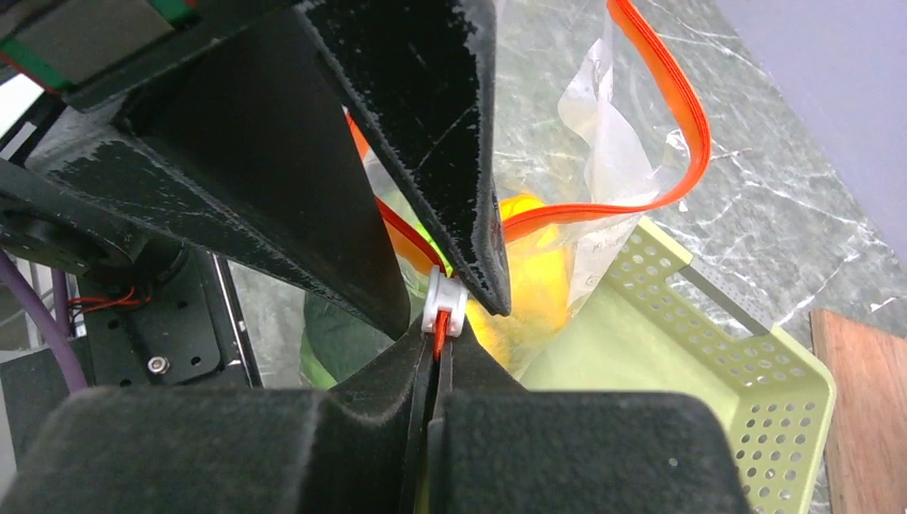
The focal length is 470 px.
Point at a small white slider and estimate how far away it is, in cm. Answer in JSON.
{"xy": [444, 303], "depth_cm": 12.1}
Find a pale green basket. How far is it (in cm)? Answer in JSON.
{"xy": [749, 386], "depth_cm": 39.7}
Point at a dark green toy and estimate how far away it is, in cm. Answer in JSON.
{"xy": [337, 338], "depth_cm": 21.2}
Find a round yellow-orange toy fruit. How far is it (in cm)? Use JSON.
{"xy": [529, 280], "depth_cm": 22.5}
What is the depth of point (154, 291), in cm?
31.1
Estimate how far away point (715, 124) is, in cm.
55.8
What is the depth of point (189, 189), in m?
0.074
